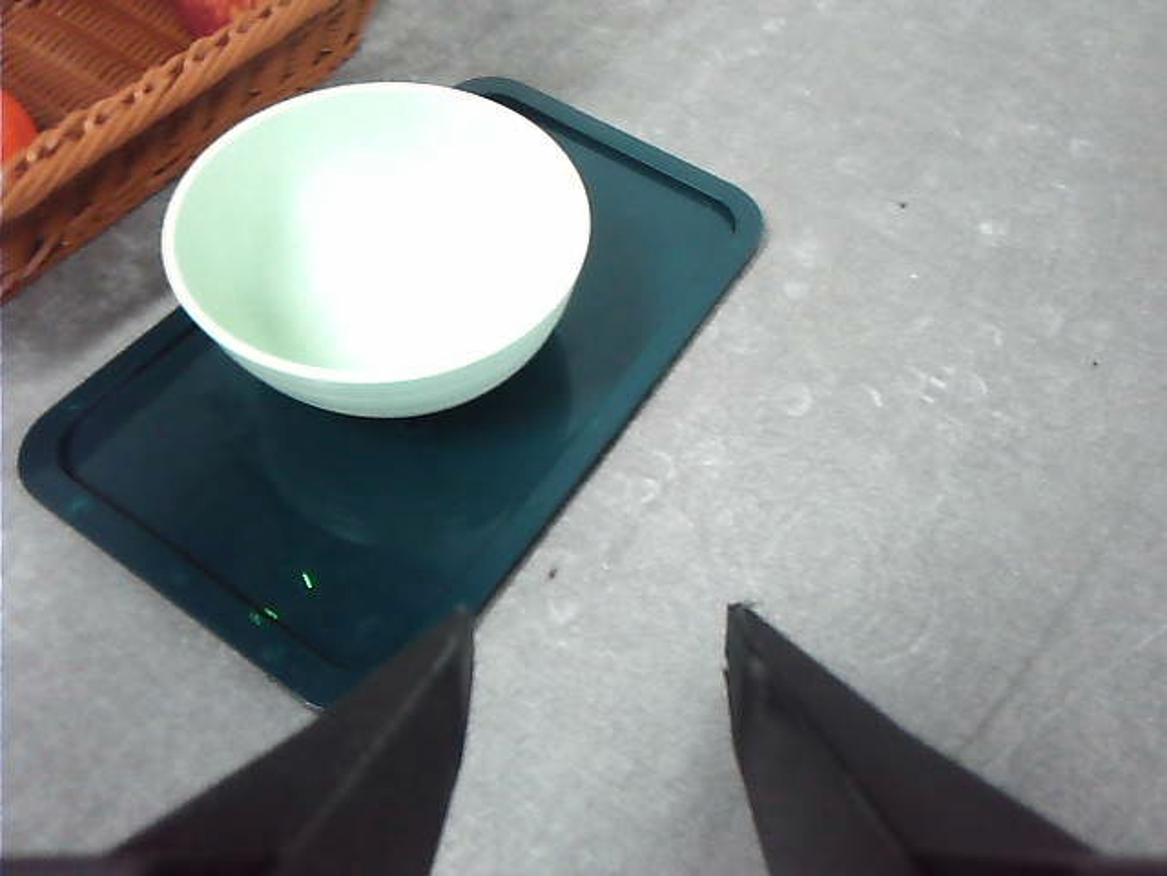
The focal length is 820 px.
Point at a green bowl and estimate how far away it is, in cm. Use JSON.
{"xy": [374, 239], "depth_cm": 31.6}
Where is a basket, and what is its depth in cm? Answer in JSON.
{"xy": [174, 93], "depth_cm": 29.5}
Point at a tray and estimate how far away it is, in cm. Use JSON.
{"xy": [422, 530], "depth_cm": 27.3}
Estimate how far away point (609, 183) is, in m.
0.36
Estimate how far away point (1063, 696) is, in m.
0.27
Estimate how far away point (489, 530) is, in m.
0.28
